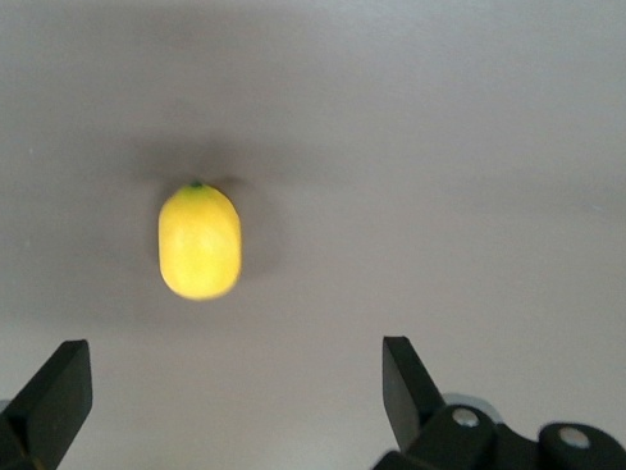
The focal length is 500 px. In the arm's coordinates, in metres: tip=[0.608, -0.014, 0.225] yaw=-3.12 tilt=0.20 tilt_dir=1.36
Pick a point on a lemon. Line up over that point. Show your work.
Lemon: pixel (199, 224)
Going straight down, the gripper lands at: (265, 153)
Gap right in the picture: about -0.046 m
Gap up in the picture: about -0.038 m
Picture right, in the arm's axes = (cos(yaw), sin(yaw)) = (cos(-3.12), sin(-3.12)) = (-1.000, -0.022)
Picture up, in the arm's axes = (-sin(yaw), cos(yaw)) = (0.022, -1.000)
Move = gap right * picture right + gap up * picture up = -0.046 * (-1.000, -0.022) + (-0.038) * (0.022, -1.000) = (0.045, 0.039) m
Goal = tip + move = (0.608, -0.014) + (0.045, 0.039) = (0.653, 0.025) m
Distance to move = sqrt(0.045^2 + 0.039^2) = 0.060 m
Lined up before moving (within 0.02 m)? 0.060 >= 0.02, so no
